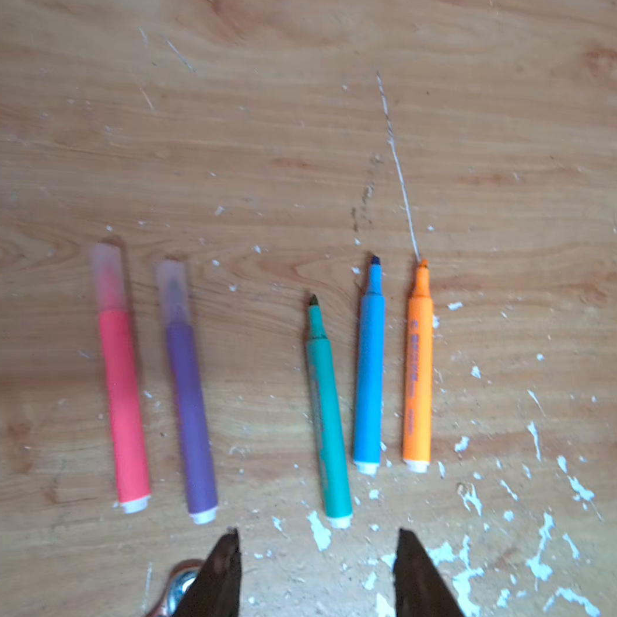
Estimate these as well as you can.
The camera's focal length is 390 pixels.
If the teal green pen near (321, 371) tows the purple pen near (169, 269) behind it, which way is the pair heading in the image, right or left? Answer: Right.
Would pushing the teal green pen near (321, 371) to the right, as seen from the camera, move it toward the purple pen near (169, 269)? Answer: No.
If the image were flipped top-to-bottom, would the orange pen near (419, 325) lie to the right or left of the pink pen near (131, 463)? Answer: Right.
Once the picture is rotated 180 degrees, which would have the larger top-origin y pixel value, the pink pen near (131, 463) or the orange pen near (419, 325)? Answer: The orange pen.
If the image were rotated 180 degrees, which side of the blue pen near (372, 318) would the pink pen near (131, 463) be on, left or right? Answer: Right.
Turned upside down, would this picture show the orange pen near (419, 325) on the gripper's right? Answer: No.
